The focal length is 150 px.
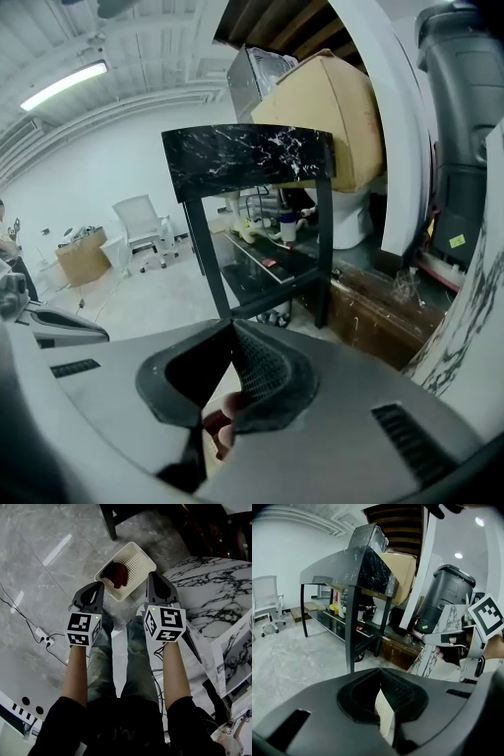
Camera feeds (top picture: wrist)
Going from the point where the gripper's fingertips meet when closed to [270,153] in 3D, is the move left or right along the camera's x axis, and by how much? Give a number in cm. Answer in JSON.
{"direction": "right", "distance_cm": 7.0}

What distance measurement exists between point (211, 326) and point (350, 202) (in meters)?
0.89

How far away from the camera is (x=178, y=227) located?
2.62 m

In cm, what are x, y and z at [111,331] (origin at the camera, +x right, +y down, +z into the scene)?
(-102.7, 61.8, 75.8)

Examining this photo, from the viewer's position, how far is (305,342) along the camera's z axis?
7.7 cm

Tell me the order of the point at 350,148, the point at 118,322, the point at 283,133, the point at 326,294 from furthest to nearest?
the point at 118,322
the point at 326,294
the point at 350,148
the point at 283,133

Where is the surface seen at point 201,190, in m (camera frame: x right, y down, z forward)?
(-0.104, -0.129, 0.284)

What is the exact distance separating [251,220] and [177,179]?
0.76m

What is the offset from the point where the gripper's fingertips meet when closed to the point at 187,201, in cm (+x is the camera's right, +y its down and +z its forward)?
(-11.1, -15.4, 17.2)

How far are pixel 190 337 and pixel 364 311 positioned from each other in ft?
2.14

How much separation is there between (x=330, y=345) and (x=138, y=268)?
2.36 metres

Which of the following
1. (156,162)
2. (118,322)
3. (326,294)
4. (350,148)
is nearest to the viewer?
(350,148)

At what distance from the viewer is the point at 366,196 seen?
759mm

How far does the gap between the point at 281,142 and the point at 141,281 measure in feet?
6.02

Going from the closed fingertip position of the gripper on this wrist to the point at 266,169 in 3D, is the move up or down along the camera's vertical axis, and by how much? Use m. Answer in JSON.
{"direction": "up", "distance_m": 0.249}

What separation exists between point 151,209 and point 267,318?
5.183 feet

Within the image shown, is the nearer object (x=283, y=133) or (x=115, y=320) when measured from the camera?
(x=283, y=133)

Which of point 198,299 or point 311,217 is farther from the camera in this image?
point 311,217

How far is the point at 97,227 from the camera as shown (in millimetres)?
1873

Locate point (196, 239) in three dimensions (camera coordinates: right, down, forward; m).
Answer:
(-0.128, -0.028, 0.327)

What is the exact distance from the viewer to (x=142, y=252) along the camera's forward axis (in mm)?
2353

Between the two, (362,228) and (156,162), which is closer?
(362,228)

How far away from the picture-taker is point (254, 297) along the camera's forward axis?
502 millimetres

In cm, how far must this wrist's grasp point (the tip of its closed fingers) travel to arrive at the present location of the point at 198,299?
108.9

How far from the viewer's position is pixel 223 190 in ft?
1.00

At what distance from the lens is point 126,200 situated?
1.21 metres

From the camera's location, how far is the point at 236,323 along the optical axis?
101 mm
